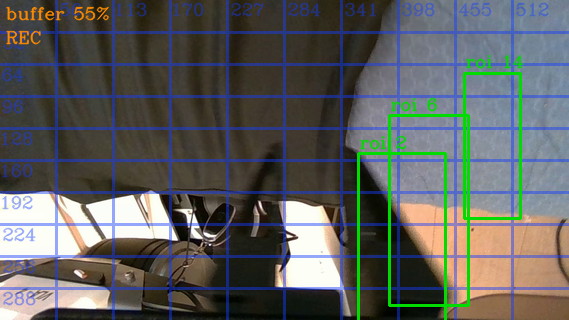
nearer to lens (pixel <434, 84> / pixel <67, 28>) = pixel <434, 84>
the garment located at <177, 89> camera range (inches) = 6.6
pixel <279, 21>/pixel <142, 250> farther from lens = pixel <142, 250>
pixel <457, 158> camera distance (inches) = 6.2
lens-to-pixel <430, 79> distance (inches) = 5.2
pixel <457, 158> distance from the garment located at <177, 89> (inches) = 6.4
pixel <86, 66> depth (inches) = 7.0
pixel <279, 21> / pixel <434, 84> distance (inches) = 3.0
